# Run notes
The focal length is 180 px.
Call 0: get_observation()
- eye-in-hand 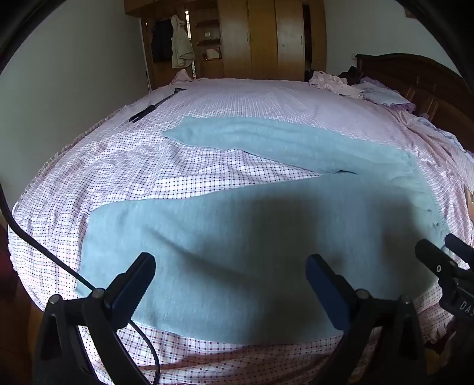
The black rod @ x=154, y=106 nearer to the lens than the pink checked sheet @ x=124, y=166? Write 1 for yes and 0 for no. 0
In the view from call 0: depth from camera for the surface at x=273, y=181 10.4 inches
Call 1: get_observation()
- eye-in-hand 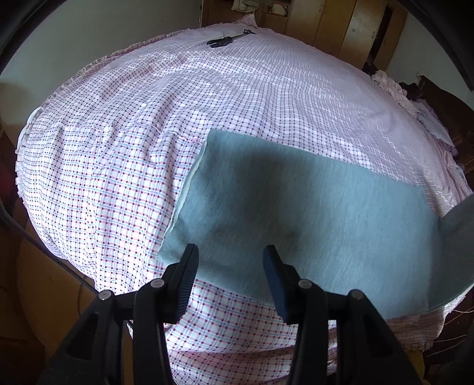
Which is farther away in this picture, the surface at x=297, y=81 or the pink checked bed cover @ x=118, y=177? the surface at x=297, y=81
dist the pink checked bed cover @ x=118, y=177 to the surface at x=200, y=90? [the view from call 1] 6.8 inches
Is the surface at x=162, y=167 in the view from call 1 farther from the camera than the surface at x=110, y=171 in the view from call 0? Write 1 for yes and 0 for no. 0
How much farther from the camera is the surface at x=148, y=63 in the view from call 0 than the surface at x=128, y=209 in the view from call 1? 88.2 inches
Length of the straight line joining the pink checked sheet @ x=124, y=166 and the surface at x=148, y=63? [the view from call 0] 137.4 inches
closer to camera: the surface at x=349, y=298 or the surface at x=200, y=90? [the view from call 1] the surface at x=349, y=298
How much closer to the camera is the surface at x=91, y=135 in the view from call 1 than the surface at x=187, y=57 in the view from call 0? 79.5 inches
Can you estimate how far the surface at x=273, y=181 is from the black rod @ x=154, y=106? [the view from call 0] 25.7 inches
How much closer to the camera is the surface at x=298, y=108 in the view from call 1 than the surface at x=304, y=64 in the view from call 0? 70.5 inches
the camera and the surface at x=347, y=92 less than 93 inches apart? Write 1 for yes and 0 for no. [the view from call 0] 1
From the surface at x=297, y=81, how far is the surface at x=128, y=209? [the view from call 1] 15.4 inches
